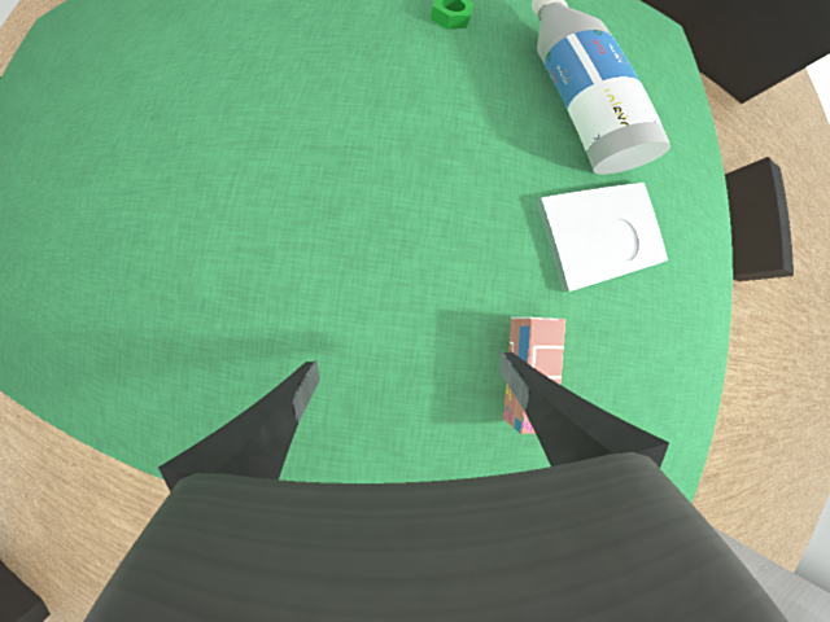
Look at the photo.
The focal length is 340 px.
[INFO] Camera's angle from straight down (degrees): 5
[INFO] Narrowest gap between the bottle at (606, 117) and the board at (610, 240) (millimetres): 13
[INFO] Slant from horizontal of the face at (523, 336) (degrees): 89
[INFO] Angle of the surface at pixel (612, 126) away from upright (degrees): 36
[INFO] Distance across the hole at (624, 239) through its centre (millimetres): 33
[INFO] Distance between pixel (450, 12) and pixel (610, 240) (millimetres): 223
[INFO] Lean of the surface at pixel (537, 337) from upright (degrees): 88
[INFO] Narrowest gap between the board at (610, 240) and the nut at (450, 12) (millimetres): 171
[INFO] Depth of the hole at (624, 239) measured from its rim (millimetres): 3
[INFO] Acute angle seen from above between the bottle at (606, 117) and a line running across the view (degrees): 75
